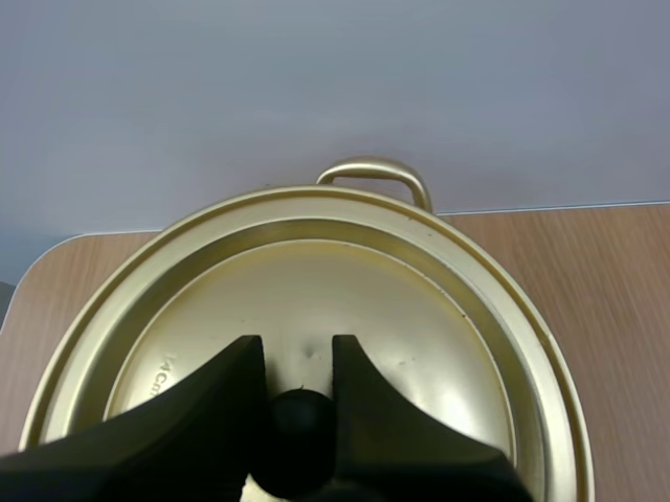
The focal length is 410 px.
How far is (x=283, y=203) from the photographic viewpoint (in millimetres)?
148

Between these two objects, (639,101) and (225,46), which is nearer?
(225,46)

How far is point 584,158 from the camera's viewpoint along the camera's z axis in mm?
202

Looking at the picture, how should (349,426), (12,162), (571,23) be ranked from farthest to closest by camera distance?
1. (12,162)
2. (571,23)
3. (349,426)

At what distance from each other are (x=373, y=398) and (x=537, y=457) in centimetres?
7.4

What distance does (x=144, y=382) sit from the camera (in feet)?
0.456

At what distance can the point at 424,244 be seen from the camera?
5.58 inches

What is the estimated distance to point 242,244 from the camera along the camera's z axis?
0.498 feet

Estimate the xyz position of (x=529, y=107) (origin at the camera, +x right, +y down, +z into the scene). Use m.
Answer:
(0.078, -0.060, 0.169)

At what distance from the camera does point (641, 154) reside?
199 millimetres

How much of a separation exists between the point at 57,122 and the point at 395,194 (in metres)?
0.166

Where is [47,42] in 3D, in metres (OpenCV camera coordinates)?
(-0.101, -0.071, 0.138)

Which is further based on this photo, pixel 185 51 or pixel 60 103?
pixel 60 103

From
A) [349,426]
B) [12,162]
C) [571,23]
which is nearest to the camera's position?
[349,426]

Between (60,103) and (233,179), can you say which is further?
(233,179)

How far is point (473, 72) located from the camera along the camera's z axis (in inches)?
5.98

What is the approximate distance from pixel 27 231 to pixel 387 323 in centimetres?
27.7

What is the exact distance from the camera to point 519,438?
12.5 centimetres

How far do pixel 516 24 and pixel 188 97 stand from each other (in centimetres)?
12.4

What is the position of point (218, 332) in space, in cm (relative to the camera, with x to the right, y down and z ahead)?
(-4.4, 2.9, 14.4)

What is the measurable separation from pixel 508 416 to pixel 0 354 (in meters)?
0.303

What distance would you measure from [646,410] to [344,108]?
8.13 inches

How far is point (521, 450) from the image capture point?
0.124 m
